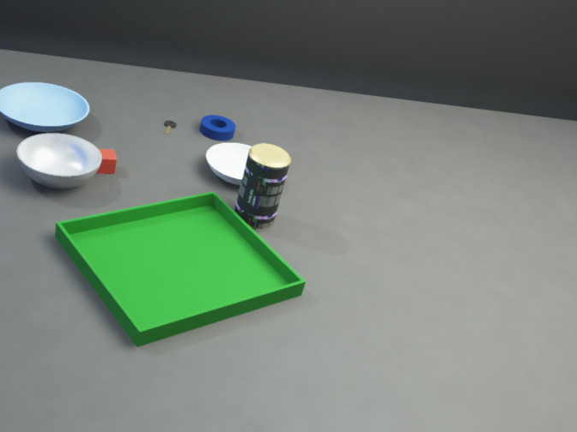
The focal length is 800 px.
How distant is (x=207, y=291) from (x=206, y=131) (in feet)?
1.478

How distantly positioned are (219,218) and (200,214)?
0.030 m

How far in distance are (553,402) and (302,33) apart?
39.81 inches

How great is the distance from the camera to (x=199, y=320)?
3.381 feet

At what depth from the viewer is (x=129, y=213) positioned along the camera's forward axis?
1.181 meters

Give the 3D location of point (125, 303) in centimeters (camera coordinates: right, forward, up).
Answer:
(-21.3, 104.1, -11.4)

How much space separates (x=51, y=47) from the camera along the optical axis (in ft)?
5.498

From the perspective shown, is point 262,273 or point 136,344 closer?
point 136,344

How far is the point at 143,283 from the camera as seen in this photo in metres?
1.082

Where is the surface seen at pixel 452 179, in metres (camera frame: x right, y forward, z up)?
(0.320, 1.563, 0.071)

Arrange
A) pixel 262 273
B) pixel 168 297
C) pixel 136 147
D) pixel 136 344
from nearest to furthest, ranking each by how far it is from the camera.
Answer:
pixel 136 344 < pixel 168 297 < pixel 262 273 < pixel 136 147

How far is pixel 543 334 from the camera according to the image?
1.207 m

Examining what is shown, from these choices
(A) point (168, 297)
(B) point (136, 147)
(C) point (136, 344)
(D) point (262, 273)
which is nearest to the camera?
(C) point (136, 344)

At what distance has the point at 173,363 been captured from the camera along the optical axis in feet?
3.202

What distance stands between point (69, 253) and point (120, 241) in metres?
0.081

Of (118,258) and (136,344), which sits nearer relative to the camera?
(136,344)

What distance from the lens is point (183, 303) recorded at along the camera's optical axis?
1.068 m

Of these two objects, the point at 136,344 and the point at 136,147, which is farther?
the point at 136,147

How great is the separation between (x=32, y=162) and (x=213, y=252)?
1.077 ft

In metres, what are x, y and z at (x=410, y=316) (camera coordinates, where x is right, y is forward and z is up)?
(0.178, 1.166, -0.147)

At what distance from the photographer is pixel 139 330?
3.188ft

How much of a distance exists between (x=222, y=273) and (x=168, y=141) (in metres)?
0.375

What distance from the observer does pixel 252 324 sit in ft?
3.510
